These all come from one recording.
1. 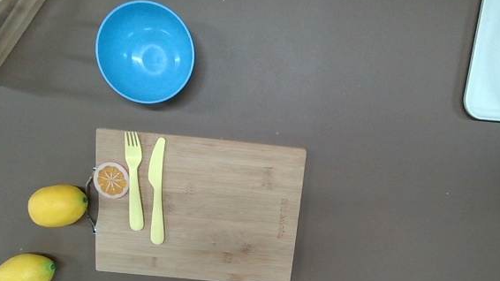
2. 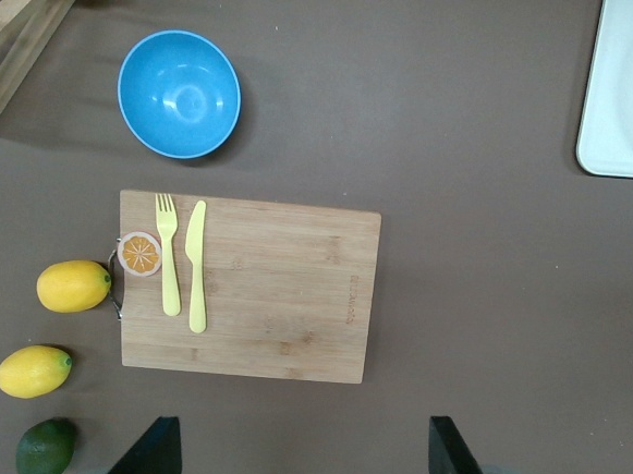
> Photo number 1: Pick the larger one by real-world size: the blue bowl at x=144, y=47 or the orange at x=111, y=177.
blue bowl
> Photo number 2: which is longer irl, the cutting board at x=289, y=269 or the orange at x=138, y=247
cutting board
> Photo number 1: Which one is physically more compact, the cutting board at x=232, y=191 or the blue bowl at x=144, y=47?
blue bowl
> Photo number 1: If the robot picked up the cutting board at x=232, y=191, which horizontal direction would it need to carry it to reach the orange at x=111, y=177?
left
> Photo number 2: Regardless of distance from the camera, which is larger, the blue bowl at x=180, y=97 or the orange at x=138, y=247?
blue bowl
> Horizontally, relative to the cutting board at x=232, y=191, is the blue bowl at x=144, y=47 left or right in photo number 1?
left
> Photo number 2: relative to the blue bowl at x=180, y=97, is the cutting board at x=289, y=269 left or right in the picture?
right
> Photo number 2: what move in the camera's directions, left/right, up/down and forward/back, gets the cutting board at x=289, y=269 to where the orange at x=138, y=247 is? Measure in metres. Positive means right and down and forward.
[-0.190, -0.028, -0.015]
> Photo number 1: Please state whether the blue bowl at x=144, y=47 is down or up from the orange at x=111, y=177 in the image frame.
up
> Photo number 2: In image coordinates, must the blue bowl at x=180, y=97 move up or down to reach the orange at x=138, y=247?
down
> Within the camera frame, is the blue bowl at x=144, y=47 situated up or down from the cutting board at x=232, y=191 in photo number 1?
up
